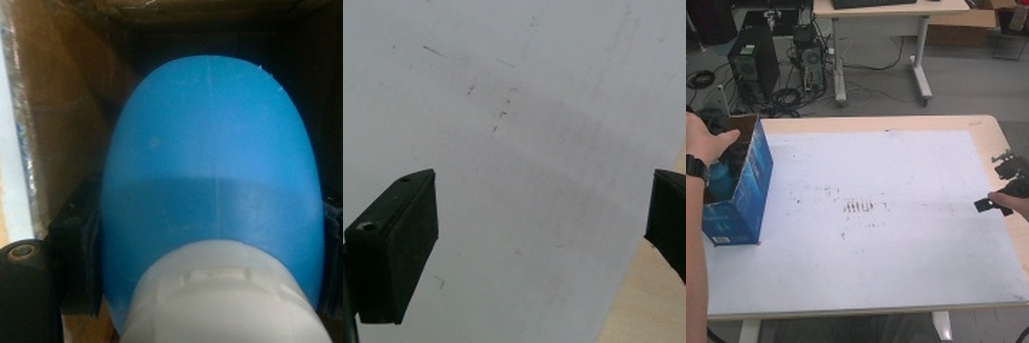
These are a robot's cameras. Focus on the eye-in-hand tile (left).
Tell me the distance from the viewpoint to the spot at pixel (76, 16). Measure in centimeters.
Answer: 10.5 cm.
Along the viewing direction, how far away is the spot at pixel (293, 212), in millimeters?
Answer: 73 mm.
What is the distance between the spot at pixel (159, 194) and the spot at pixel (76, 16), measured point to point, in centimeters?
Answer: 7.3 cm.
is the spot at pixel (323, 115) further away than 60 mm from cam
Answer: Yes.
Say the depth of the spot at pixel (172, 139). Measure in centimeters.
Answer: 7.4 cm.
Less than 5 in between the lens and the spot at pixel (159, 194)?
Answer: Yes.
